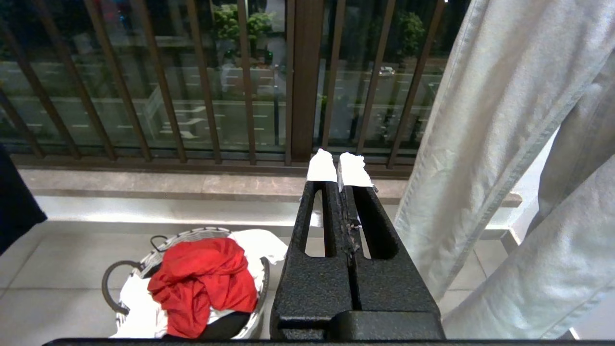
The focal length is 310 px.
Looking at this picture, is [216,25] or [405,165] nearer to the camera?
[216,25]

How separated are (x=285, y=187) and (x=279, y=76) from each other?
395mm

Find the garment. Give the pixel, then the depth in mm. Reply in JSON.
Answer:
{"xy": [204, 281], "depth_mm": 710}

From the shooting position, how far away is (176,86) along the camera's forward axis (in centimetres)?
101.0

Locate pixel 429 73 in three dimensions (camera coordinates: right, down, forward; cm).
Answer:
(38.9, -32.7, 100.7)

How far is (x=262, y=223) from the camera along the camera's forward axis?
1.265 metres

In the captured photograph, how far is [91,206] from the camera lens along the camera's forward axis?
3.982 feet

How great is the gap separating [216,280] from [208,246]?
110mm

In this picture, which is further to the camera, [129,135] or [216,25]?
[129,135]

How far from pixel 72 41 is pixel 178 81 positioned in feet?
1.008

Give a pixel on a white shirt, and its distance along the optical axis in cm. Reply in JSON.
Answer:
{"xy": [259, 242], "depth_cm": 85.1}

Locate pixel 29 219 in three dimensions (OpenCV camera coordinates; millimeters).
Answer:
(-645, 104, 706)

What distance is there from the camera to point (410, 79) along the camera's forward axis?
101.9 centimetres

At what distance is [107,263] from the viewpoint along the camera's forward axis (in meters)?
1.192

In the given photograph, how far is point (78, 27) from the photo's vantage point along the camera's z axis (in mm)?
880

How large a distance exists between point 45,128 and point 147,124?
0.379m

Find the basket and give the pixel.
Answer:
(190,237)

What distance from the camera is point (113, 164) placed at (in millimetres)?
1159

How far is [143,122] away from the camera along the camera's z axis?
1.095m
